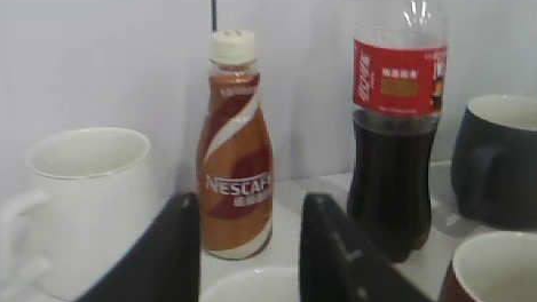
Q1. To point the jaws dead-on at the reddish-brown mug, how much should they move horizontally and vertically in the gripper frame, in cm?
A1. right 14.7, down 12.8

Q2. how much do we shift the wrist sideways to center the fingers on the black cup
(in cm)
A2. right 20.5

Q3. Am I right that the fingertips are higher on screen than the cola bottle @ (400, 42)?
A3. no

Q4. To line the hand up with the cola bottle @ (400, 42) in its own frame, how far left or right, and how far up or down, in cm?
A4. right 10.1, down 2.9

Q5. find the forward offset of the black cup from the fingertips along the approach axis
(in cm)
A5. 28.6

